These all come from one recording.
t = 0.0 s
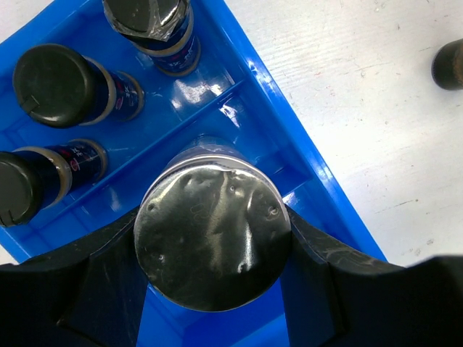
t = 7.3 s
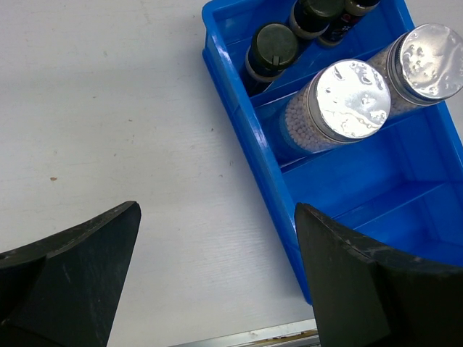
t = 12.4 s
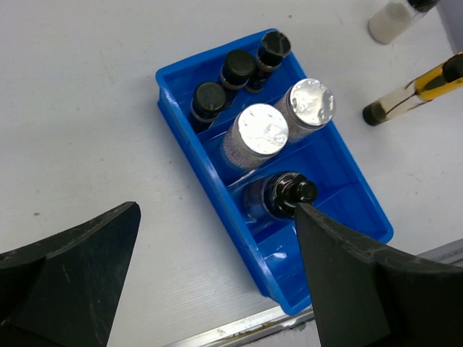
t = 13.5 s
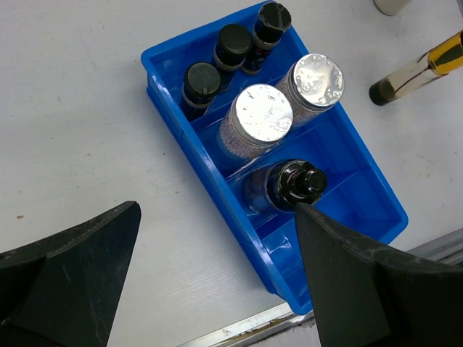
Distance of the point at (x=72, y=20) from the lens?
38.2 centimetres or so.
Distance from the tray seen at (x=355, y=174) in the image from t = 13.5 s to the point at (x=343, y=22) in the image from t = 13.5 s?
Around 29.3 centimetres, point to point.
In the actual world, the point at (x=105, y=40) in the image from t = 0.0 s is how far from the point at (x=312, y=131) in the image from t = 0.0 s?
My estimate is 18.1 centimetres.
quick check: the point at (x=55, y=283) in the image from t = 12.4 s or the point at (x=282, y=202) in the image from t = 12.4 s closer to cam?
The point at (x=55, y=283) in the image from t = 12.4 s is nearer.
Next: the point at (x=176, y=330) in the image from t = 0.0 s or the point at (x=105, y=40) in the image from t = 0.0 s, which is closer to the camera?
Pretty sure it's the point at (x=105, y=40) in the image from t = 0.0 s.
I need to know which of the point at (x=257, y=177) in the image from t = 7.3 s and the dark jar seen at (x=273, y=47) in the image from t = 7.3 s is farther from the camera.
The farther one is the point at (x=257, y=177) in the image from t = 7.3 s.
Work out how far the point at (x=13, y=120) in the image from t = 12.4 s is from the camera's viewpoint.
Somewhere near 37.4 centimetres.
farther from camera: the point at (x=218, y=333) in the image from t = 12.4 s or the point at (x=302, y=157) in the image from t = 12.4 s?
The point at (x=302, y=157) in the image from t = 12.4 s is the farther one.
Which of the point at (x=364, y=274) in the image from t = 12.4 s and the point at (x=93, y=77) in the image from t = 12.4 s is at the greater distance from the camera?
The point at (x=93, y=77) in the image from t = 12.4 s, I'd say.
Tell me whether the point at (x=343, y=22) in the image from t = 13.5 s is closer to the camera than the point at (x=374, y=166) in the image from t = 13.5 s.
no
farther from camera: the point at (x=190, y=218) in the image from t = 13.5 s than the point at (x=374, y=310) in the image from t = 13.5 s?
yes
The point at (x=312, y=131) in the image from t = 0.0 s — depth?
Somewhere near 25.9 centimetres.
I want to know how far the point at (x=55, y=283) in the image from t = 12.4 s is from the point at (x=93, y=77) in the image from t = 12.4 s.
40.5 centimetres or so.
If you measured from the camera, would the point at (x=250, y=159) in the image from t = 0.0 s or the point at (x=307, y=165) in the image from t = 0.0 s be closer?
The point at (x=307, y=165) in the image from t = 0.0 s, I think.
